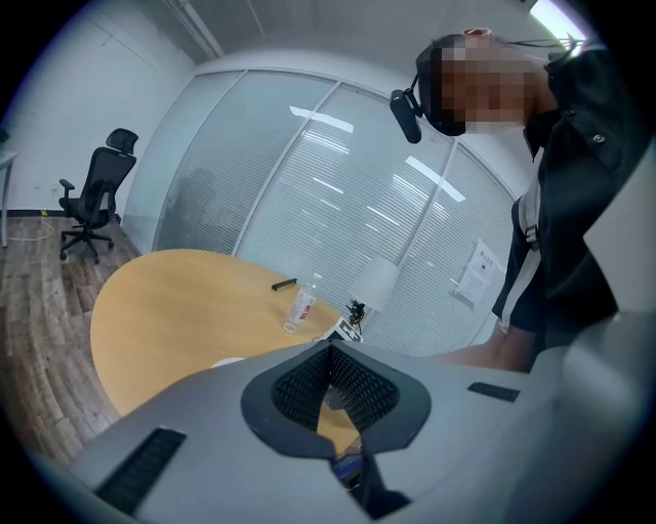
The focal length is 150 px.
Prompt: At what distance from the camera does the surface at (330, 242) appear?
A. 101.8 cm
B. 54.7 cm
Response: A.

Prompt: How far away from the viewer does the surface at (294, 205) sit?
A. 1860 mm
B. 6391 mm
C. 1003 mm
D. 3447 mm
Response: C.

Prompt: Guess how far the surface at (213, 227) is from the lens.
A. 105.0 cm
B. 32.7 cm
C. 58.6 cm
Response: A.

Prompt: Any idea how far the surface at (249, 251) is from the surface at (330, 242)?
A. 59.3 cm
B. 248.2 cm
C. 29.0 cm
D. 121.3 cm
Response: A.

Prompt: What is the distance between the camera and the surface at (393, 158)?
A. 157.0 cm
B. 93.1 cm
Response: B.

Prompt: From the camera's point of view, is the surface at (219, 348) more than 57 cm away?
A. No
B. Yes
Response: A.

